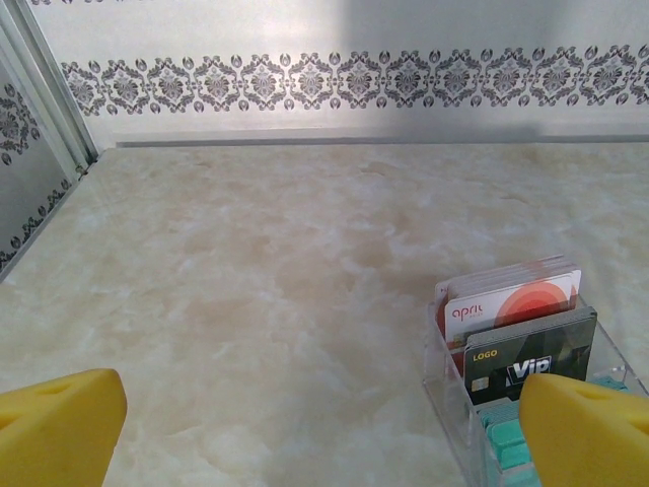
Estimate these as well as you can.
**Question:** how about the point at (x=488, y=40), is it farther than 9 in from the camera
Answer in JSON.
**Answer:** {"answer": true}

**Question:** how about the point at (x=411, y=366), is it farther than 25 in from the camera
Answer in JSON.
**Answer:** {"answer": false}

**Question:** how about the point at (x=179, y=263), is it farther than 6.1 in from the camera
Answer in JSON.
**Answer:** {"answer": true}

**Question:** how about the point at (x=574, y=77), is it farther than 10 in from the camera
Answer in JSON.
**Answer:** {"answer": true}

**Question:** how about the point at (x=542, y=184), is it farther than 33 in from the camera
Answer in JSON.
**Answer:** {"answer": false}

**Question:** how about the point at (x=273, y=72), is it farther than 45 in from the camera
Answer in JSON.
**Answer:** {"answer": false}

